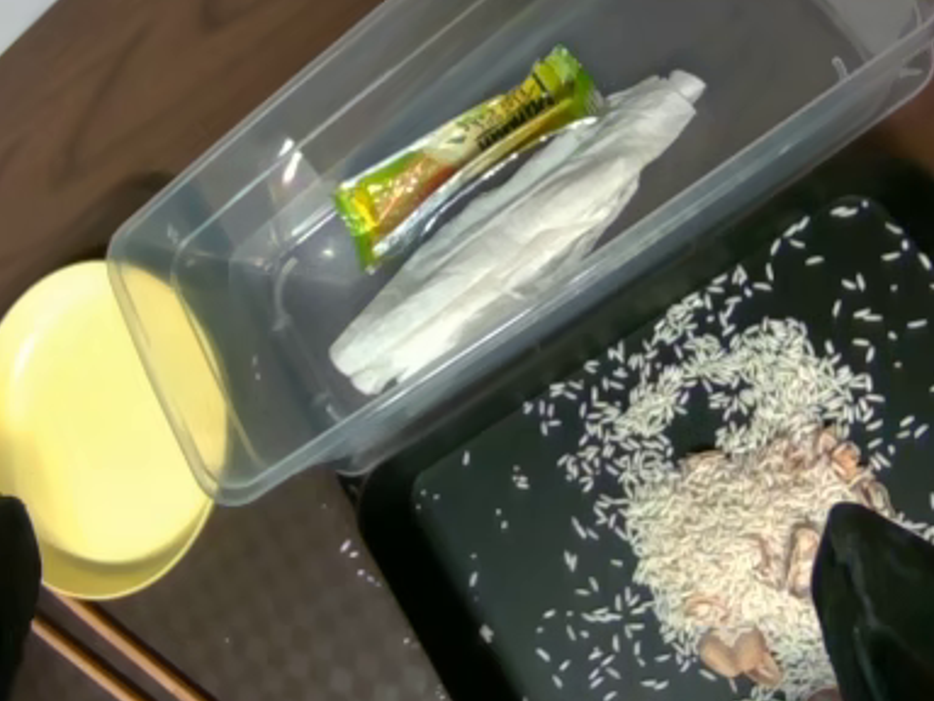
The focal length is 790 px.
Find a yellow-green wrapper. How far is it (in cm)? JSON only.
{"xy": [555, 98], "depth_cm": 35.3}
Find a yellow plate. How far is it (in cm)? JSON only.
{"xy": [74, 446], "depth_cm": 46.3}
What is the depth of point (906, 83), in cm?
31.7
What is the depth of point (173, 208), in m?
0.34
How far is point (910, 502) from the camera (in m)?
0.30
